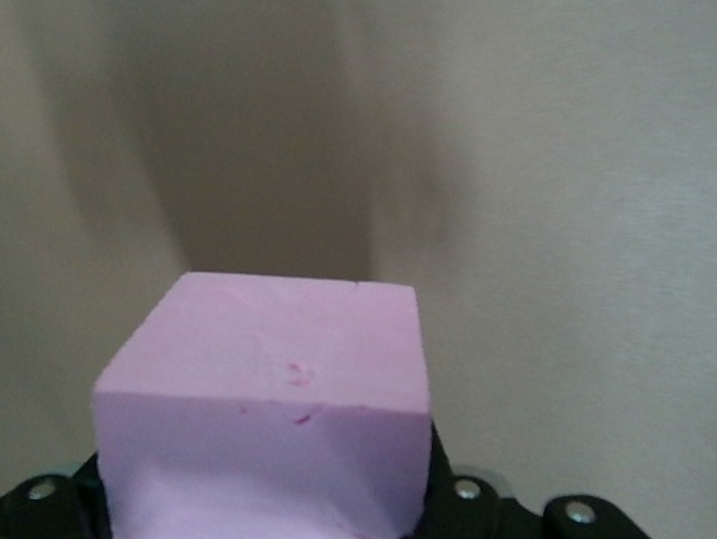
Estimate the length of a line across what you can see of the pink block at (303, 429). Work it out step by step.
Real span ≈ 6.3 cm
Edge pixels: (96, 429), (429, 429)
Span in the image = 429 − 96 = 333 px
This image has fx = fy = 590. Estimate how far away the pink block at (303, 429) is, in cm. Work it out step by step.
Depth = focal length × real span / span in the image = 590 × 6.3 / 333 = 11.2 cm
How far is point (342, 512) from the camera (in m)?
0.11
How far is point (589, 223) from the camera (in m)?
0.19
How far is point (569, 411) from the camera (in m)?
0.20
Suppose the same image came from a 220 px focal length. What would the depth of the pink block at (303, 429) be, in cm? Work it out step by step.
Depth = focal length × real span / span in the image = 220 × 6.3 / 333 = 4.2 cm
